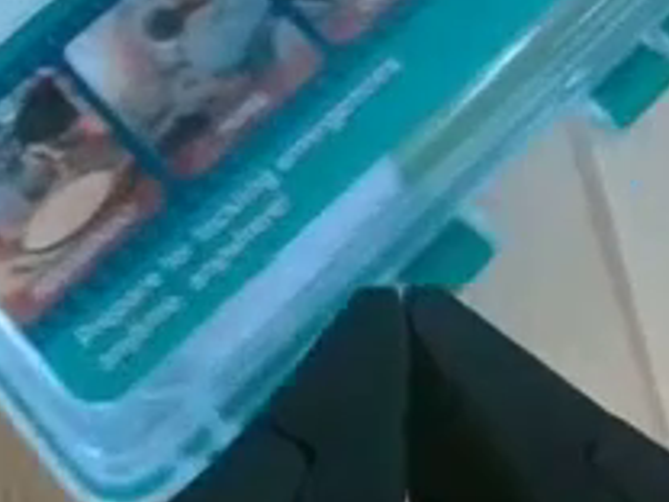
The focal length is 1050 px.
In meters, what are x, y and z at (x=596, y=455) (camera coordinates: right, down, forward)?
(0.017, 0.013, 0.070)

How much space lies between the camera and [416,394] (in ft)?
0.287

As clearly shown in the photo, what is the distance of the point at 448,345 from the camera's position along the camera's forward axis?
9.0 cm

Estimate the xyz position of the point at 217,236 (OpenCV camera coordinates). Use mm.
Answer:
(-15, -2, 133)

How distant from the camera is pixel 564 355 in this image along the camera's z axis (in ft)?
0.665

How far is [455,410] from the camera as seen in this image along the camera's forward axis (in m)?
0.081

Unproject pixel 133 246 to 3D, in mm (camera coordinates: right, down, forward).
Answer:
(-26, -1, 134)

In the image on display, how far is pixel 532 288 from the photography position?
202 millimetres

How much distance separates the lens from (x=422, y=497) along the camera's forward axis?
9.3 cm

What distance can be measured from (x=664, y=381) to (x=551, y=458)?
0.474ft

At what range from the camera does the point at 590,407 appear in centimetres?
7.8

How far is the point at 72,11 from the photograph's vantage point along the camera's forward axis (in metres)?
0.137

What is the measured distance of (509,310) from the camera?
0.661 ft
